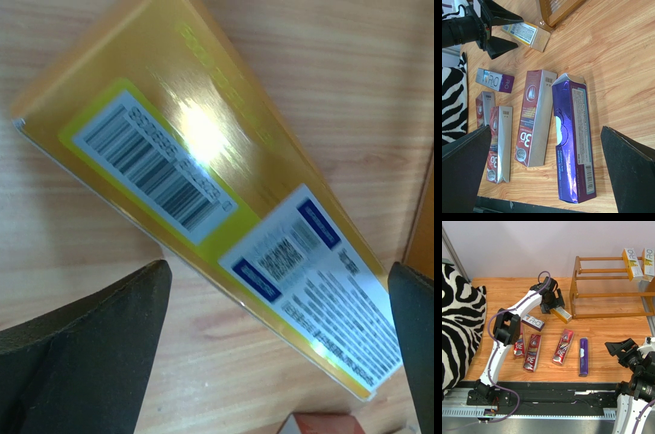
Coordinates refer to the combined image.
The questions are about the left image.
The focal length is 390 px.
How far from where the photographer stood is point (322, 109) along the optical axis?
0.15 m

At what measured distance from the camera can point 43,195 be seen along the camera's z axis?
0.14 metres

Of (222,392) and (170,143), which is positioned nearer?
(170,143)

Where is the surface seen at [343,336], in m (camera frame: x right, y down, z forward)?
(0.051, 0.048, 0.152)

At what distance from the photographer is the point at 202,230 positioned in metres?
0.11

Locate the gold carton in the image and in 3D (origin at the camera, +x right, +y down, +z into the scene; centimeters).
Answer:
[198, 172], at (-0.4, -1.2, 10.4)

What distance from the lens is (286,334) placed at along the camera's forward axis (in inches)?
5.61

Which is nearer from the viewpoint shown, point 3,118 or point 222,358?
point 3,118

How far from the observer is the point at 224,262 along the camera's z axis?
11.9cm

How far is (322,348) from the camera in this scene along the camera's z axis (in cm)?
15.2

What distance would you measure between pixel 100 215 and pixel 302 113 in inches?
3.25

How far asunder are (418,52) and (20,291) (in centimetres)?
17.6

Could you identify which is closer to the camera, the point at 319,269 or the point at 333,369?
the point at 319,269

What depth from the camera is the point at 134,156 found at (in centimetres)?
9.8

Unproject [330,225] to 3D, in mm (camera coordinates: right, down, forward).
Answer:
(37, 3, 125)

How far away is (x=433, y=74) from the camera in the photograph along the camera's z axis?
0.15 meters

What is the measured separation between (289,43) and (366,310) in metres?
0.10
